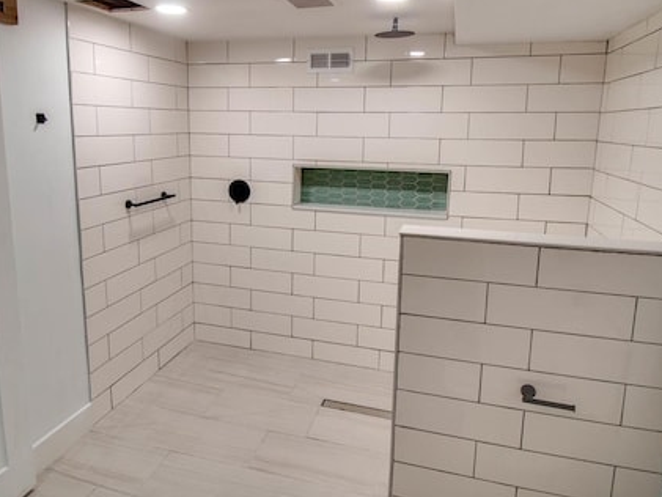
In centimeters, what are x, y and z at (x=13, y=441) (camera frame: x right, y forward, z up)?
(-125, 181, -75)

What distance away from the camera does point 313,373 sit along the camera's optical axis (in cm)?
300

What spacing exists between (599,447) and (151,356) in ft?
7.50

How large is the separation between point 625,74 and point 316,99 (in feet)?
4.97

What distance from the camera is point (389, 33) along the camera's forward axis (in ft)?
6.77

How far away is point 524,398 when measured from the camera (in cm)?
156

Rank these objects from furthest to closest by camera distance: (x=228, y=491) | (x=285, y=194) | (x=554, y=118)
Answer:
(x=285, y=194) → (x=554, y=118) → (x=228, y=491)

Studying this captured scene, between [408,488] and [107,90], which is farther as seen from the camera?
[107,90]

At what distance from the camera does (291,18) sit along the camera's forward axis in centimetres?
218

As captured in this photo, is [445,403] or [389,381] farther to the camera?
[389,381]

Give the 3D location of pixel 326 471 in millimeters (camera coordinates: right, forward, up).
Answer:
(-32, 2207, -993)

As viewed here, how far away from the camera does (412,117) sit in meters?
2.68

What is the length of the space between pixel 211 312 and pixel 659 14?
2826 mm

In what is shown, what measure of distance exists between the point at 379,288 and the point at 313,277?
42 centimetres

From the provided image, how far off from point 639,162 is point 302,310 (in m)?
1.96

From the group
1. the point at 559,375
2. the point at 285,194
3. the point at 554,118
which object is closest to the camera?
the point at 559,375

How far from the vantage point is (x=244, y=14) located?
2100mm

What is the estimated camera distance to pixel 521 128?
255 centimetres

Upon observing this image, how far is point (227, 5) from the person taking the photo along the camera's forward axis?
192 centimetres

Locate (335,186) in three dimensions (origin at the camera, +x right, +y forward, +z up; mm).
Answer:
(20, 2959, 397)

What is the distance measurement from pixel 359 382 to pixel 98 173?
1.89 m

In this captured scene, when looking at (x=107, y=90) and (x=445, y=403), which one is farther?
(x=107, y=90)

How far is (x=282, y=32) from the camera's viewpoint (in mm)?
2534
